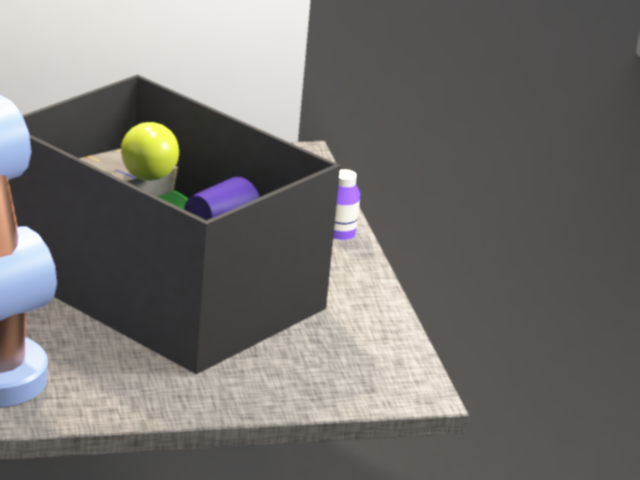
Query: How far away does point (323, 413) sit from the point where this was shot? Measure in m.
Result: about 2.70 metres
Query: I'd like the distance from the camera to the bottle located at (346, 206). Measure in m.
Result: about 3.09 metres
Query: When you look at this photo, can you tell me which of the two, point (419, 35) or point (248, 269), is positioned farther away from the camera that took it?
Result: point (419, 35)
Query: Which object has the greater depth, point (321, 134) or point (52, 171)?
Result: point (321, 134)
